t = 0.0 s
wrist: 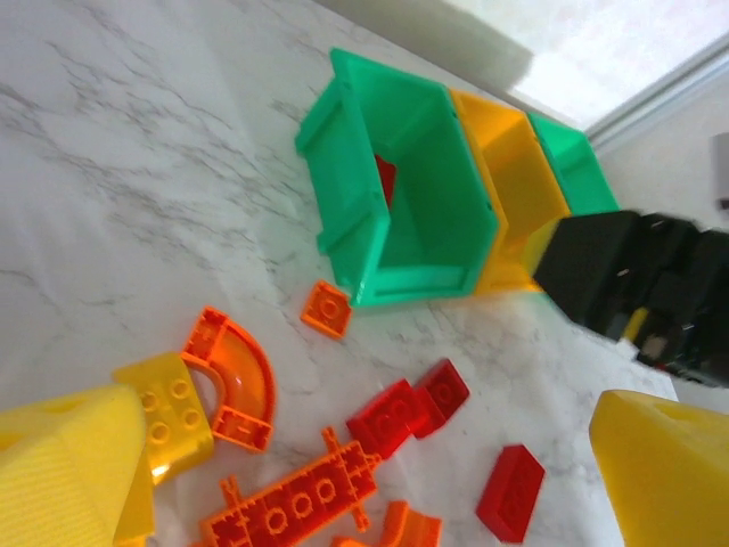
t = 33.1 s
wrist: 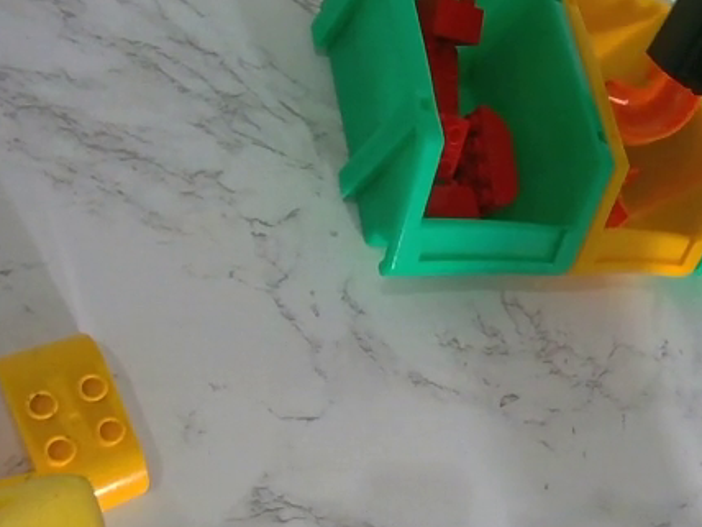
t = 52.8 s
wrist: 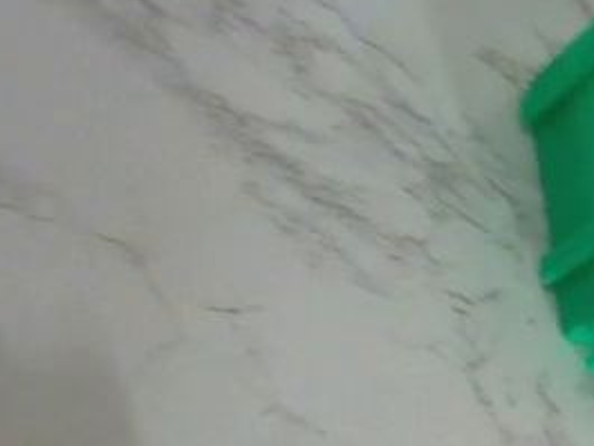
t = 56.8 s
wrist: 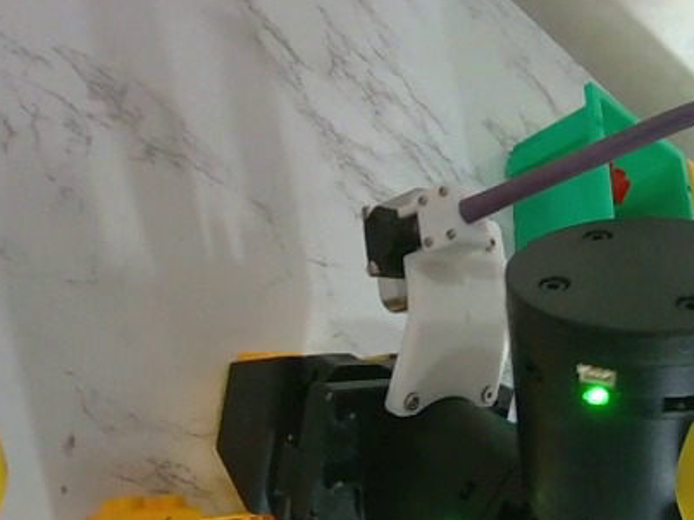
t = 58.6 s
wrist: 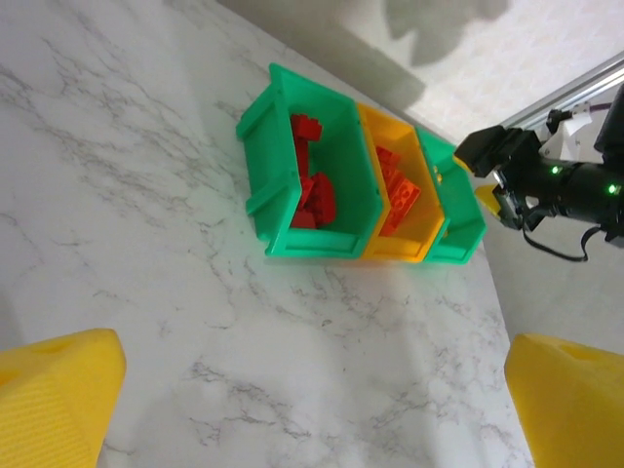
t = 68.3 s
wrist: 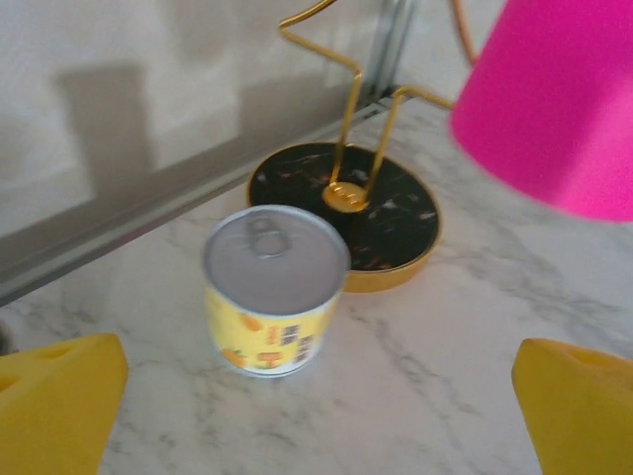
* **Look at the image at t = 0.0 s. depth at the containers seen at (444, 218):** 38.6 cm.
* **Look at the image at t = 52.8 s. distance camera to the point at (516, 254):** 39.8 cm.
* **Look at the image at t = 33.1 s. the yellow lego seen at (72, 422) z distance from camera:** 21.9 cm.
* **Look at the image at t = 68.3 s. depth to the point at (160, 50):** 28.3 cm.
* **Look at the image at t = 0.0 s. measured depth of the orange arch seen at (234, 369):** 25.8 cm.
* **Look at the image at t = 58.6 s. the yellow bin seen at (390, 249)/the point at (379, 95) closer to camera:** The yellow bin seen at (390, 249).
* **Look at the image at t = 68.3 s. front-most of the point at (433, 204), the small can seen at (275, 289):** The small can seen at (275, 289).
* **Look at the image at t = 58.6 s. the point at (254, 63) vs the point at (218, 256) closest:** The point at (218, 256).
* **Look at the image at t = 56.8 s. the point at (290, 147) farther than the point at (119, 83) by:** 5.6 cm.
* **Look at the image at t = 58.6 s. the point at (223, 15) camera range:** 47.5 cm.
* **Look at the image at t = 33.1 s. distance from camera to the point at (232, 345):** 27.6 cm.
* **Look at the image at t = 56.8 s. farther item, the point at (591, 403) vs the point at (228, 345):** The point at (228, 345).
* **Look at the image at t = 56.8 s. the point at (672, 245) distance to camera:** 15.0 cm.
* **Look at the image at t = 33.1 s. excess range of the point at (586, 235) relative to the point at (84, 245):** 7.4 cm.
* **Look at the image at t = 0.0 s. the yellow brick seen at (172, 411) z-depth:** 22.3 cm.
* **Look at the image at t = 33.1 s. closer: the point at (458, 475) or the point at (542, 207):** The point at (458, 475).
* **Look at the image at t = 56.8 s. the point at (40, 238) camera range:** 27.4 cm.
